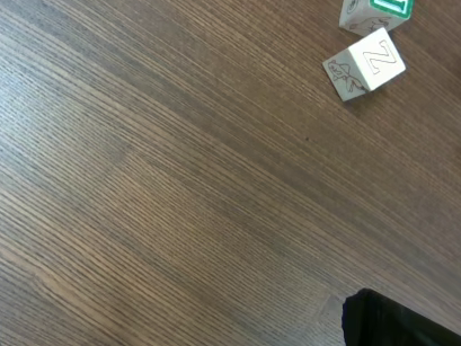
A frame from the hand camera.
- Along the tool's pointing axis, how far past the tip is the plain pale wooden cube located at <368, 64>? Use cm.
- 16.2 centimetres
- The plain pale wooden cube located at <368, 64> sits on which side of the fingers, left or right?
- right
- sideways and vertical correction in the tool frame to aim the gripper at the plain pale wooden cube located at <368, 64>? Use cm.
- right 11.8 centimetres, up 3.7 centimetres
